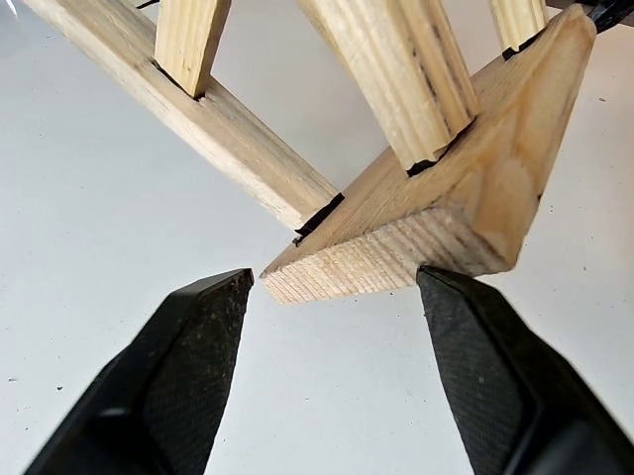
- what's the real distance pixel (487, 246) to pixel (482, 317)
In m, please. Tell me briefly.
- The distance is about 0.025 meters.
- How far are pixel (426, 103) and pixel (491, 263) from each other? In m, please. Tell me briefly.
- About 0.049 meters apart.
- Please report the distance between the lens and pixel (381, 239). In m, please. Tell me briefly.
- The depth is 0.097 meters.
- What's the camera depth reading for pixel (482, 317)? In m, please. Tell me briefly.
- Somewhere near 0.064 meters.
- Estimate depth: pixel (494, 330). In m, please. Tell me briefly.
- It's roughly 0.061 meters from the lens.
